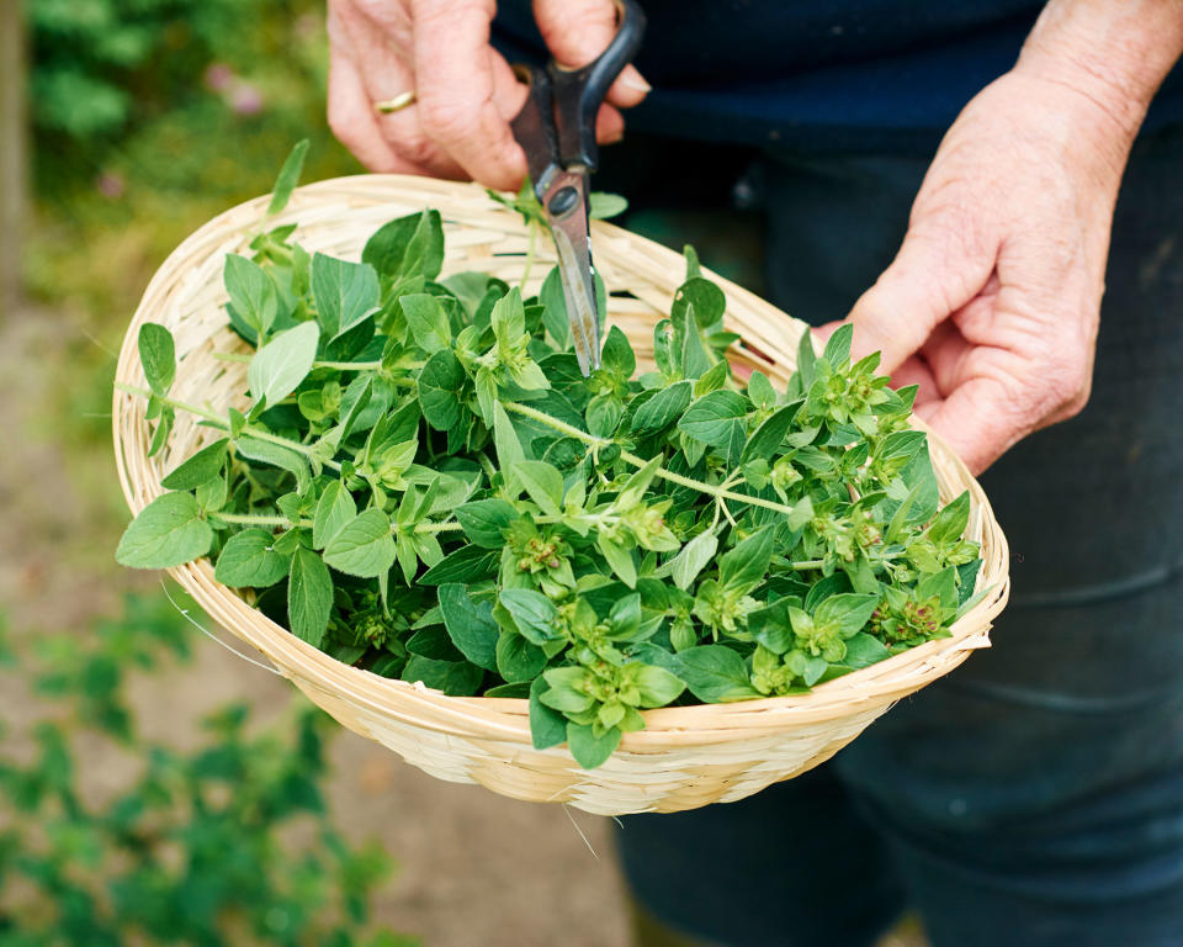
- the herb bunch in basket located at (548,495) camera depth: 0.492 m
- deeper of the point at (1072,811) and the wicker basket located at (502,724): the point at (1072,811)
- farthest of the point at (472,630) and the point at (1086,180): the point at (1086,180)
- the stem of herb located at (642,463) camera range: 0.524 m
